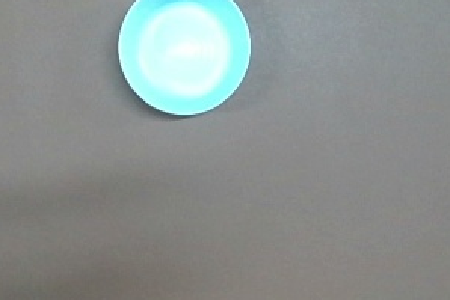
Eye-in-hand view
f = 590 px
To grasp the blue bowl, the gripper must open about 12 cm.
The camera sees the blue bowl at a depth of 56 cm.
